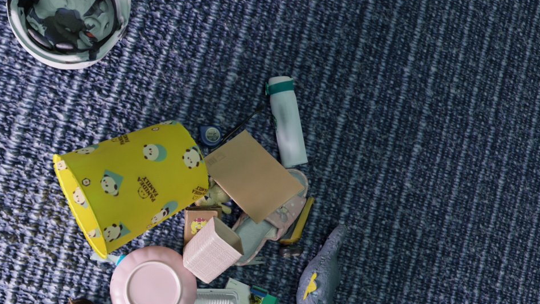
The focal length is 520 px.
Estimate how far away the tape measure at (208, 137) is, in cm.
123.7
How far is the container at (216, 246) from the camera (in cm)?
116.0
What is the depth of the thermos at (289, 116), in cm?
128.4
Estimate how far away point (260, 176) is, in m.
1.21
